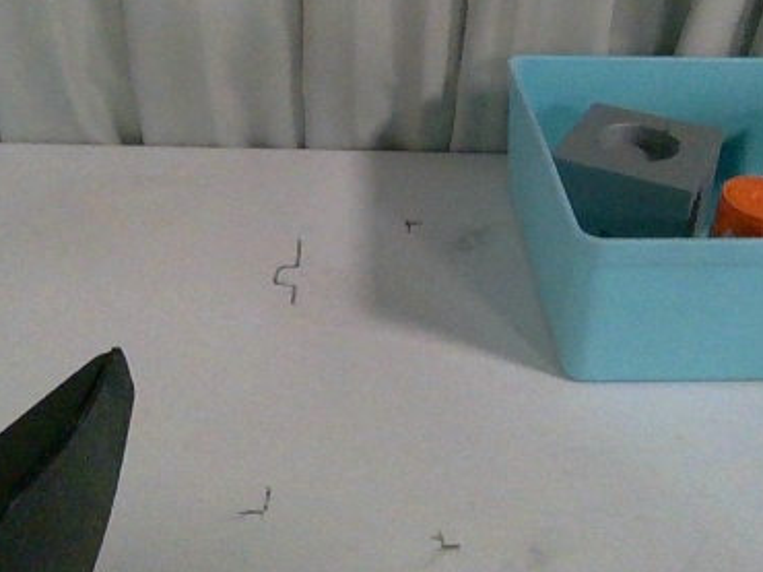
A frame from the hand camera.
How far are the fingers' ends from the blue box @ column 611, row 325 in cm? 35.2 centimetres.
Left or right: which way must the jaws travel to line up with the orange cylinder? Right.
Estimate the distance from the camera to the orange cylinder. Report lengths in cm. 46.7 centimetres.
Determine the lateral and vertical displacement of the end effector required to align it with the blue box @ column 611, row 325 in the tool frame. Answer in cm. Right 11.5 centimetres and down 20.8 centimetres.
